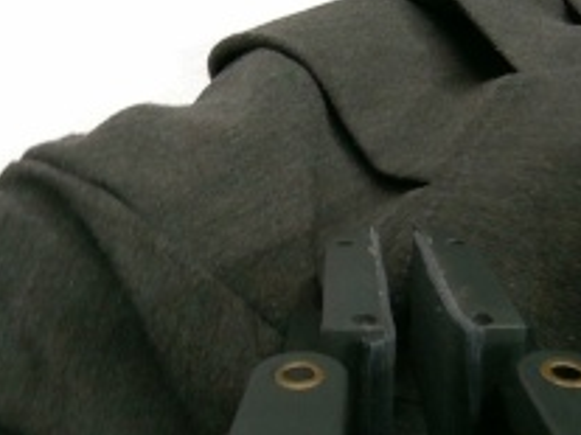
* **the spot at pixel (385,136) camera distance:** 171 mm.
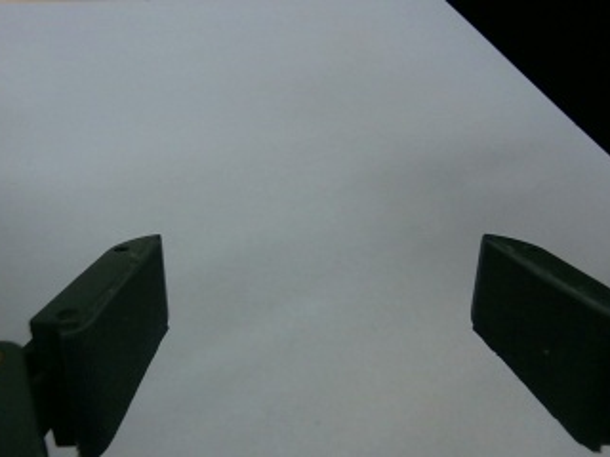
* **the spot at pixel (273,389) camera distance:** 214 mm.
